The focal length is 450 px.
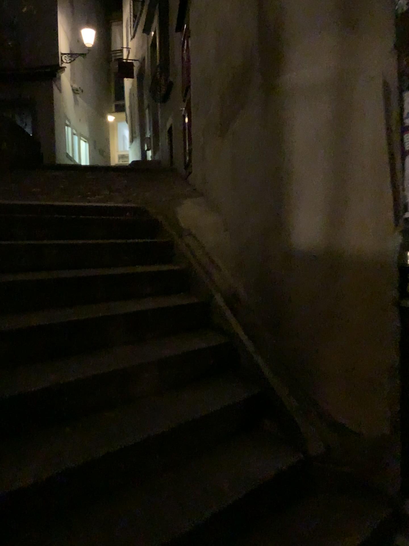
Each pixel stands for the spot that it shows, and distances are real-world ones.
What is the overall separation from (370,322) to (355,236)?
0.39 metres

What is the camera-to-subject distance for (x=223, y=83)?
3.53m

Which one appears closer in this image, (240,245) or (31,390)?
(31,390)

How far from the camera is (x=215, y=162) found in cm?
400

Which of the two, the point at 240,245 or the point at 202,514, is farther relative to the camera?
the point at 240,245

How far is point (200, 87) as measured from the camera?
444 centimetres

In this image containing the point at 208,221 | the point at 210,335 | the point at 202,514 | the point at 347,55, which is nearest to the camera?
the point at 202,514

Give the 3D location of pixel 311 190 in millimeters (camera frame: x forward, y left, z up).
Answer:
(2174, -515, 370)

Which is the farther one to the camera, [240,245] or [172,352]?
[240,245]

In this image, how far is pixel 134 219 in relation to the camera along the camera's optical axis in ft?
12.1

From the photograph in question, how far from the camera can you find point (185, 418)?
195cm

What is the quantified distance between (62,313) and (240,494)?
1.24 metres

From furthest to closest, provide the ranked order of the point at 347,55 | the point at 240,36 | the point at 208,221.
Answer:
1. the point at 208,221
2. the point at 240,36
3. the point at 347,55

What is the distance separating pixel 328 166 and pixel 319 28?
0.66 metres

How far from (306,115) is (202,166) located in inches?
94.3

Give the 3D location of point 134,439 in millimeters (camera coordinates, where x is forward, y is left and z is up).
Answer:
(1755, 269, -667)

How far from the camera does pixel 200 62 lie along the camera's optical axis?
4387 millimetres

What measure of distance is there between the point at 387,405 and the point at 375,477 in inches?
12.9

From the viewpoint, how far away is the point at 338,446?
2062 millimetres

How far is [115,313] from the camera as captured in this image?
253cm

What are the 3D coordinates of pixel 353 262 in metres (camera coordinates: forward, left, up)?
(2.07, -0.69, 0.02)

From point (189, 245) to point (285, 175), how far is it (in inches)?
49.8

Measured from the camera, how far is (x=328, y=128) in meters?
2.13
